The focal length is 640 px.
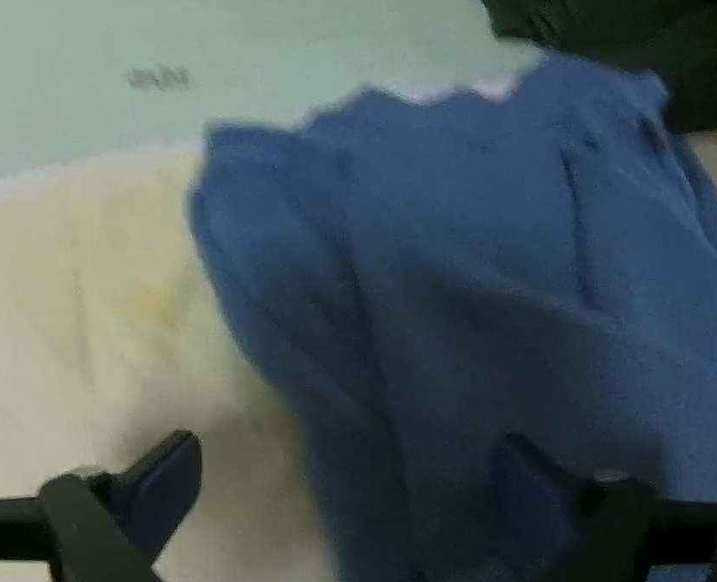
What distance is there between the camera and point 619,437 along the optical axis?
0.502ft

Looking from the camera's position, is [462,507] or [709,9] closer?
[462,507]

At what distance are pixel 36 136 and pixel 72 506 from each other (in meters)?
0.24

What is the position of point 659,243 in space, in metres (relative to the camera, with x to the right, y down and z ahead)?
(0.104, -0.016, 0.205)

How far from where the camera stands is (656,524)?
0.271 feet

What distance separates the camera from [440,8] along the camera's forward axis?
0.35 m

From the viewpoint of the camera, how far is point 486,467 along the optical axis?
0.15m

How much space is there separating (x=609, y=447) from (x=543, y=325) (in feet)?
0.13

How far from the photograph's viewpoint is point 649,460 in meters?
0.15

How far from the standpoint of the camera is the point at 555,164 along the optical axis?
9.61 inches

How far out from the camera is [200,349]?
205 millimetres

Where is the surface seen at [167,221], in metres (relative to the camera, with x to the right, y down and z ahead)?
(-0.073, -0.027, 0.238)

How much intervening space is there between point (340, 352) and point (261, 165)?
78 mm

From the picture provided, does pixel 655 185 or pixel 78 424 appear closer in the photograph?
pixel 78 424

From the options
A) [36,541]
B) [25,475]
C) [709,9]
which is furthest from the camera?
[709,9]

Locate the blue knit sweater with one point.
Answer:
(505, 277)

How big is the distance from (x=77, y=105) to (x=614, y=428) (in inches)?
10.64

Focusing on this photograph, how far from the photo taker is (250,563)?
0.539 ft
